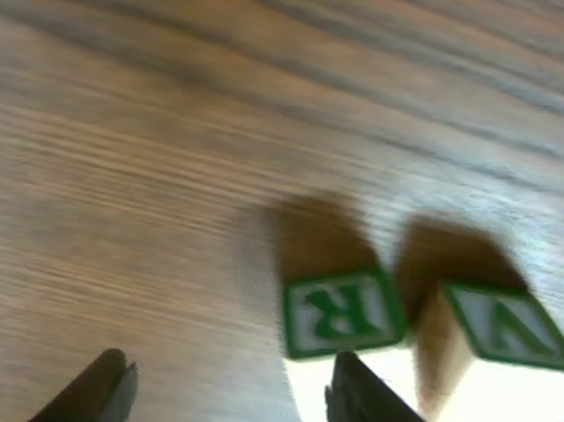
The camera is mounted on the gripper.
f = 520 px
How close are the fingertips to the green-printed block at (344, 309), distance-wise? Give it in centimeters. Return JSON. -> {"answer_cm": 5.0}
